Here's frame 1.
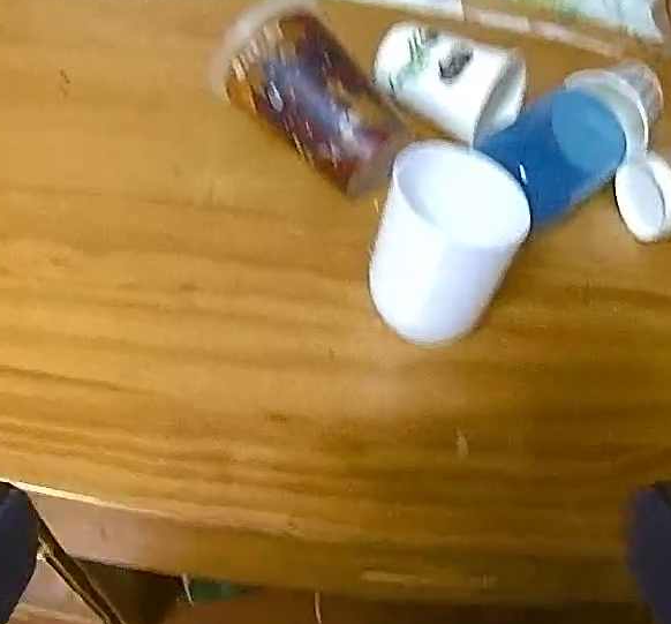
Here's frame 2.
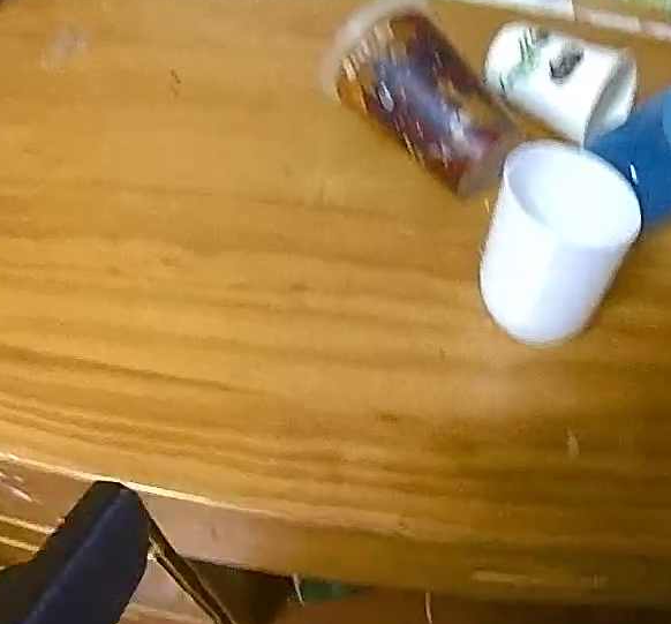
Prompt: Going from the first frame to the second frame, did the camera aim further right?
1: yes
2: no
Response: 2

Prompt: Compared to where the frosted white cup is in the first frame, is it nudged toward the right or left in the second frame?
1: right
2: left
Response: 1

